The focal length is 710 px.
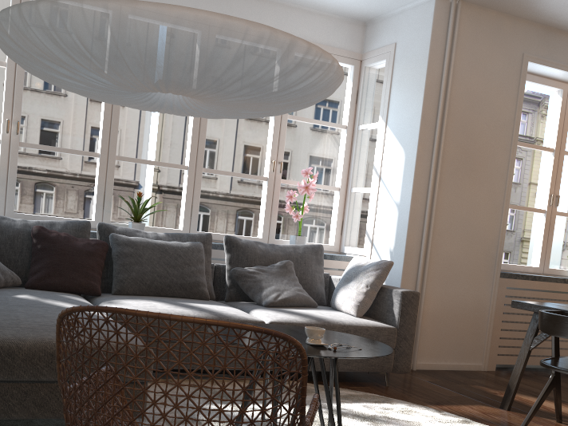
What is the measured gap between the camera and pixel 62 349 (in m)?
1.82

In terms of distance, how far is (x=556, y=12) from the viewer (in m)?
5.50

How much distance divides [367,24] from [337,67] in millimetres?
3533

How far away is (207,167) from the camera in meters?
55.5

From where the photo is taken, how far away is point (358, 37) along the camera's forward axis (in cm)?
621

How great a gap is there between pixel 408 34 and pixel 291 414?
174 inches

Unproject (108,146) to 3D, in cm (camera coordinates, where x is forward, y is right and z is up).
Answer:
(531, -131, 49)

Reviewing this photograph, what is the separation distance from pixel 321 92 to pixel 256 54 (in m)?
0.52

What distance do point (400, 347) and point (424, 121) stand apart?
5.72 feet

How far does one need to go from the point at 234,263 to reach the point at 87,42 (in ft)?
8.98

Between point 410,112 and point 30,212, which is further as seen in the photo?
point 30,212

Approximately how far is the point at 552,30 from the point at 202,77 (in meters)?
4.16

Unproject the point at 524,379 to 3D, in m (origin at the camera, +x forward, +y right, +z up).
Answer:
(5.49, 1.89, -1.31)

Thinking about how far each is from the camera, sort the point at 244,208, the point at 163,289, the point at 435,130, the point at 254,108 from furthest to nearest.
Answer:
1. the point at 244,208
2. the point at 435,130
3. the point at 163,289
4. the point at 254,108

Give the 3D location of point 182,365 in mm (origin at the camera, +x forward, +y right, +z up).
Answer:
(1688, -248, -372)

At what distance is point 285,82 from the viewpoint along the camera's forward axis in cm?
276

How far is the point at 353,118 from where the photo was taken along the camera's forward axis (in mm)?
6201

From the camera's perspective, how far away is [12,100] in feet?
16.4

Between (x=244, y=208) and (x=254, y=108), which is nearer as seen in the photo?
(x=254, y=108)

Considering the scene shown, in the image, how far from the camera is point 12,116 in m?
5.02

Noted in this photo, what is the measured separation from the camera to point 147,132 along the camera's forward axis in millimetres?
57842

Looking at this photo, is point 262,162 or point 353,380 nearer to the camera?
point 353,380

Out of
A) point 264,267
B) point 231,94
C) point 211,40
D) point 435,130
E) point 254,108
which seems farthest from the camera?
point 435,130
